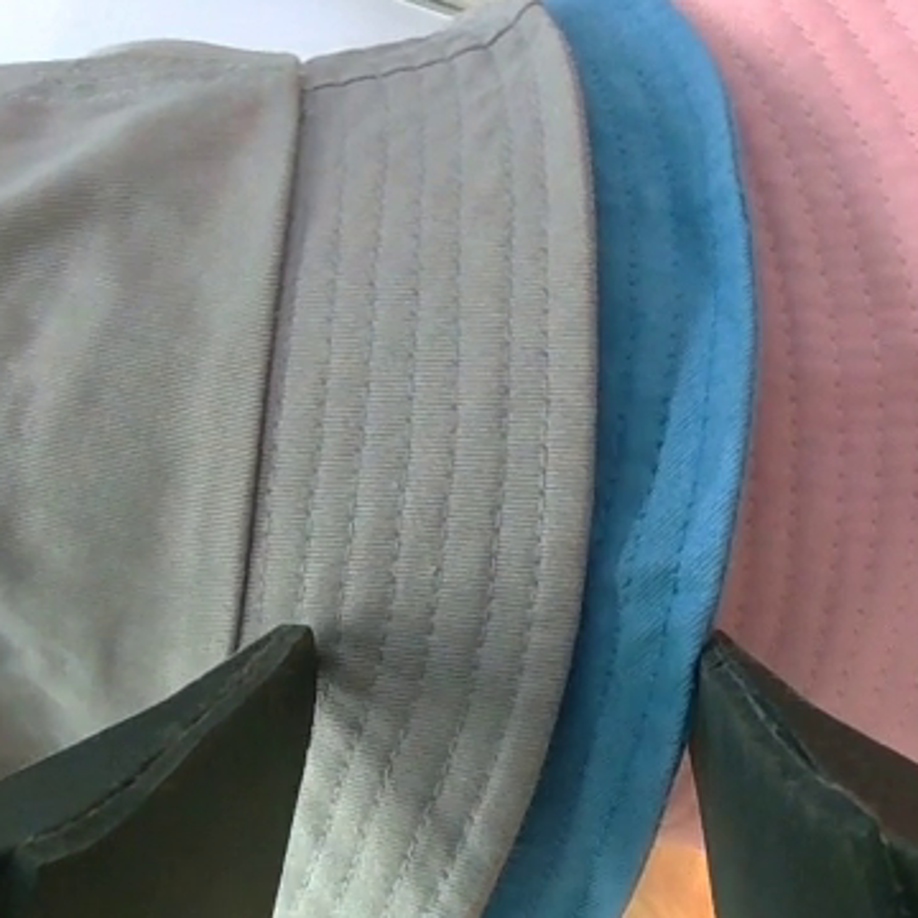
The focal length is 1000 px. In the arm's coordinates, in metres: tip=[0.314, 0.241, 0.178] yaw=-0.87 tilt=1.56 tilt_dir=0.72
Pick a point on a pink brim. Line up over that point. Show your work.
Pink brim: pixel (914, 506)
Spot straight below the gripper: (498, 654)
Offset right in the picture ~ 0.032 m
Offset up in the picture ~ 0.020 m
Picture right, in the arm's axes = (cos(yaw), sin(yaw)) = (cos(-0.87), sin(-0.87)) = (0.645, -0.764)
Picture up, in the arm's axes = (-sin(yaw), cos(yaw)) = (0.764, 0.645)
Move = offset right * picture right + offset up * picture up = 0.032 * (0.645, -0.764) + 0.020 * (0.764, 0.645) = (0.036, -0.012) m
Goal = tip + move = (0.314, 0.241) + (0.036, -0.012) = (0.350, 0.229) m
Distance to move = sqrt(0.036**2 + (-0.012)**2) = 0.038 m
Lined up to begin with (within 0.02 m)? 0.038 >= 0.02, so no
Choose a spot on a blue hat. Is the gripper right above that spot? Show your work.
Blue hat: pixel (669, 212)
Spot straight below the gripper: (498, 654)
Offset right in the picture ~ 0.051 m
Offset up in the picture ~ 0.048 m
Picture right, in the arm's axes = (cos(yaw), sin(yaw)) = (cos(-0.87), sin(-0.87)) = (0.645, -0.764)
Picture up, in the arm's axes = (-sin(yaw), cos(yaw)) = (0.764, 0.645)
Move = offset right * picture right + offset up * picture up = 0.051 * (0.645, -0.764) + 0.048 * (0.764, 0.645) = (0.070, -0.008) m
Goal = tip + move = (0.314, 0.241) + (0.070, -0.008) = (0.384, 0.233) m
Distance to move = sqrt(0.070**2 + (-0.008)**2) = 0.070 m
Lined up (within 0.02 m)? 0.070 >= 0.02, so no
